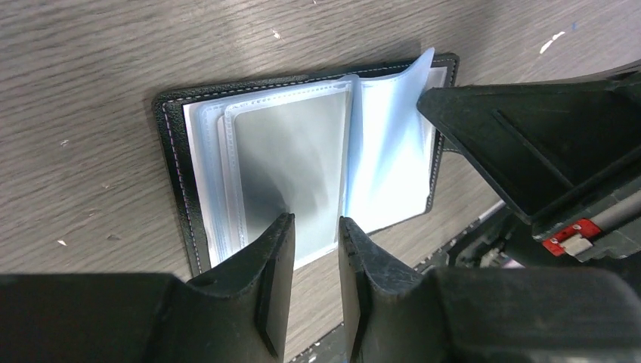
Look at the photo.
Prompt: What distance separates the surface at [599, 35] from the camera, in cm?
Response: roughly 27.6 cm

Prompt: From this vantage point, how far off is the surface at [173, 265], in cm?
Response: roughly 14.0 cm

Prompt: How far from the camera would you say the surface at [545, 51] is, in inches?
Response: roughly 9.3 in

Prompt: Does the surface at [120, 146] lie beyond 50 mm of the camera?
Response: yes

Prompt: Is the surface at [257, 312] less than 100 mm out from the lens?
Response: yes

